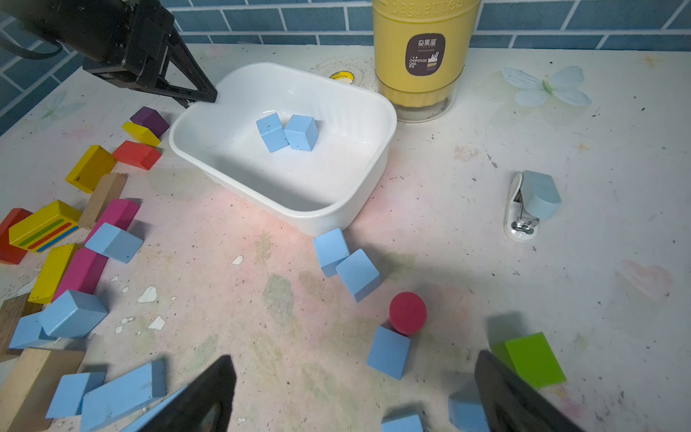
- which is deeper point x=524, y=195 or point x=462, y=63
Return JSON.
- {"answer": "point x=462, y=63"}
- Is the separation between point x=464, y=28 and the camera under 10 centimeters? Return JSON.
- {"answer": false}
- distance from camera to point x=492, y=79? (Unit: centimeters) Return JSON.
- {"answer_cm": 35.9}
